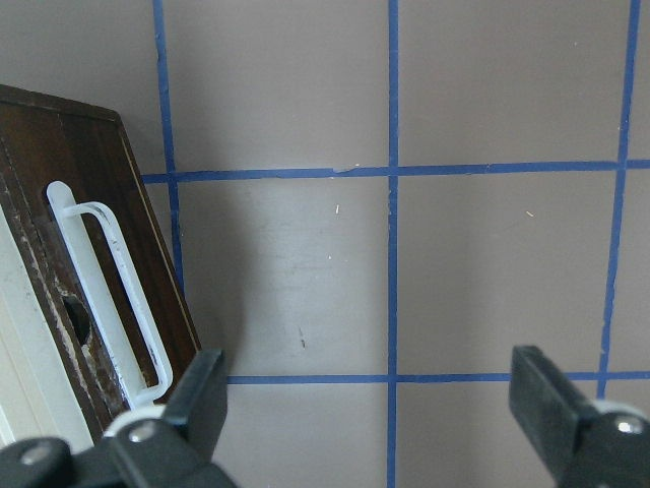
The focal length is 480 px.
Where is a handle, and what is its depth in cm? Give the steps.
Position in the image: (66, 208)
Opposite edges: (80, 204), (156, 398)
Span in pixels = √((156 - 80)² + (398 - 204)²) = 208 px
Real span ≈ 16.2 cm
Distance = focal length × real span / span in pixels = 480 × 16.2 / 208 = 37.4 cm
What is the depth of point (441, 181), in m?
0.502
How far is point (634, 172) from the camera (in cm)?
49.4
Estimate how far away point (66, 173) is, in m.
0.381
